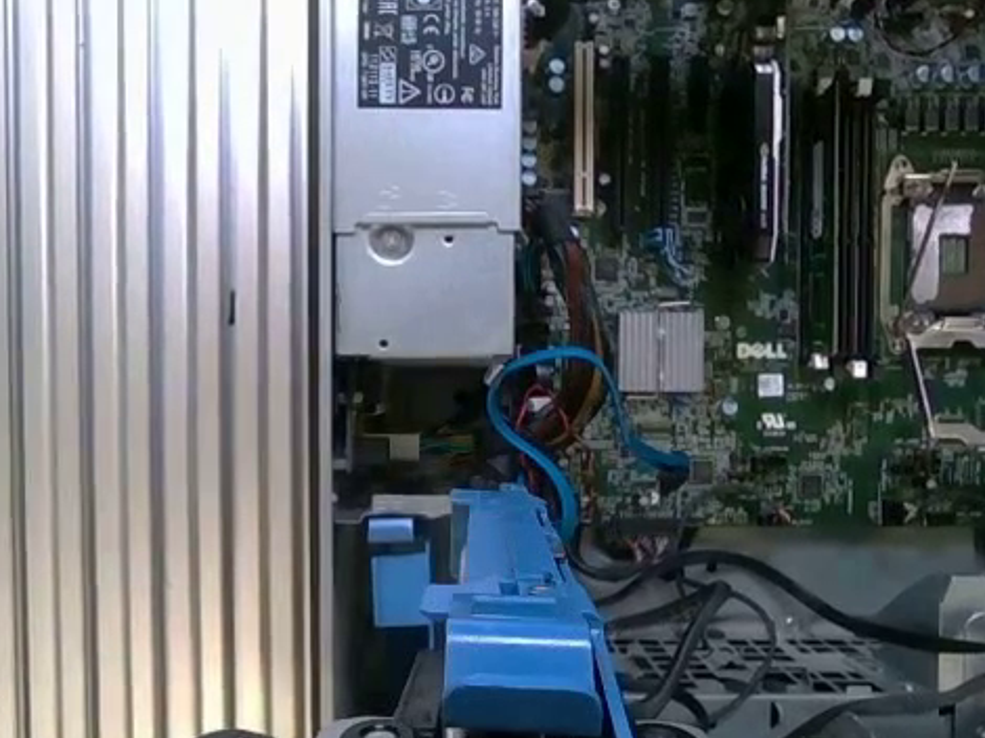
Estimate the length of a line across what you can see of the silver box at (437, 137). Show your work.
Real span ≈ 6.4 cm
Edge pixels: (334, 137), (518, 137)
Span in pixels = 518 − 334 = 184 px
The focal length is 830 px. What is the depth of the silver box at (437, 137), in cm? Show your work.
Distance = focal length × real span ÷ span in pixels = 830 × 6.4 ÷ 184 = 28.9 cm
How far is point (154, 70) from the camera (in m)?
0.447
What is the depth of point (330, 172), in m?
0.286
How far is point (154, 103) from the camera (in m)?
0.448
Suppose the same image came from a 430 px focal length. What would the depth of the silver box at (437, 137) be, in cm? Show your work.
Distance = focal length × real span ÷ span in pixels = 430 × 6.4 ÷ 184 = 15.0 cm
